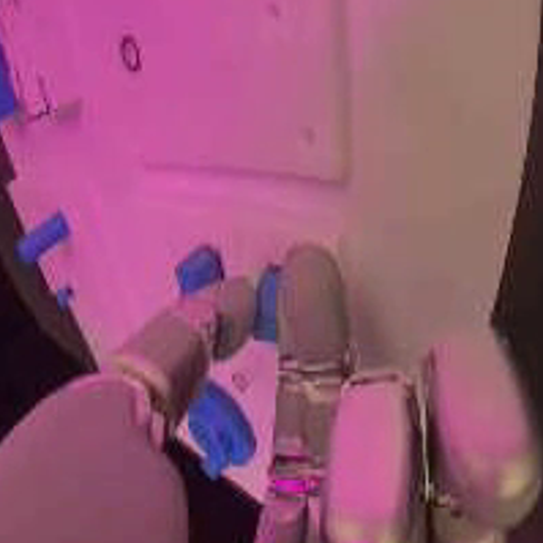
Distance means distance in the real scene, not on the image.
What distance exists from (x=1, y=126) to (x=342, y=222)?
32.0cm

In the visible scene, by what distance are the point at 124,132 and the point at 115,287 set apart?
0.108 meters

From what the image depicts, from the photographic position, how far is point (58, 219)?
9.11 inches

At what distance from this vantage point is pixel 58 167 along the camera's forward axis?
0.231m

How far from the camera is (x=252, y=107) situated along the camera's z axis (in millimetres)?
121

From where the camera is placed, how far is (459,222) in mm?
100

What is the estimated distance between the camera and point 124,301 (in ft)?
0.815

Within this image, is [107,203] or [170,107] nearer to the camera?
[170,107]

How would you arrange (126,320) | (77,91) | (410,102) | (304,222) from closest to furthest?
(410,102) < (304,222) < (77,91) < (126,320)

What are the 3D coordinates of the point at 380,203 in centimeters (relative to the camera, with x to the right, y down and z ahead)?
(3.3, -1.7, 11.3)

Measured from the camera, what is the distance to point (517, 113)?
8.0 cm

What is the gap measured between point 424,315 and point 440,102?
5.4 cm

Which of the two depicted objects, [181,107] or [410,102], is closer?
[410,102]

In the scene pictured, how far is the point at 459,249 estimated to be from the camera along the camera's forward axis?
10.3 centimetres

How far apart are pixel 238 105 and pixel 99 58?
0.082 meters

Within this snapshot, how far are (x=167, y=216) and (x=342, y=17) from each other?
111 mm

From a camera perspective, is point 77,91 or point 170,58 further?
point 77,91

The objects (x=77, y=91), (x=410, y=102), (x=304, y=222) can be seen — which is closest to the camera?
(x=410, y=102)

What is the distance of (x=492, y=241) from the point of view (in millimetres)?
96

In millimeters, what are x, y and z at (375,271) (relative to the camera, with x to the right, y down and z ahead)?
(34, -1, 124)

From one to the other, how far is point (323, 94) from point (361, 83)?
0.011m

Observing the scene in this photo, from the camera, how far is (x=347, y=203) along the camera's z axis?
0.393ft

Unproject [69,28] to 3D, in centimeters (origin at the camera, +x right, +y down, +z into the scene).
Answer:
(-9.4, -10.2, 16.0)
